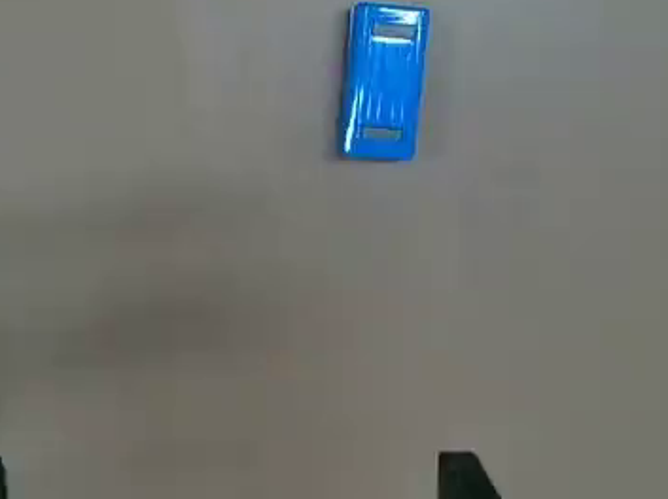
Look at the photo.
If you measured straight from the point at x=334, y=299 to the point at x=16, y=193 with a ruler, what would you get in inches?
10.2 inches.

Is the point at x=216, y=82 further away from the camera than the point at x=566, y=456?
Nope.

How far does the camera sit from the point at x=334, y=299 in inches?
22.8 inches.

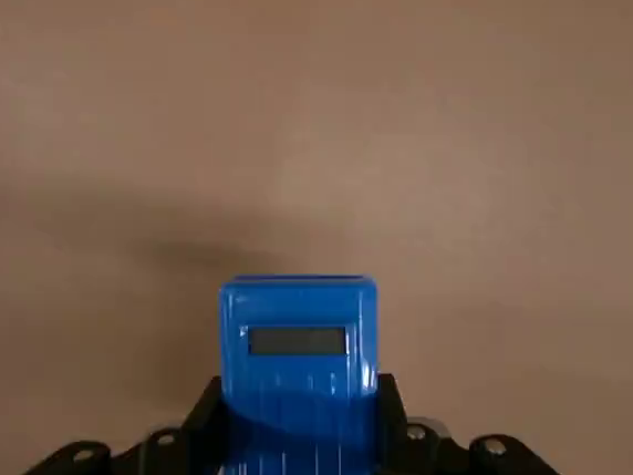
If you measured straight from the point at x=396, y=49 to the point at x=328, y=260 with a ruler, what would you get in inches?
5.9 inches.

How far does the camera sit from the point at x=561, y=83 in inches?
11.5 inches.

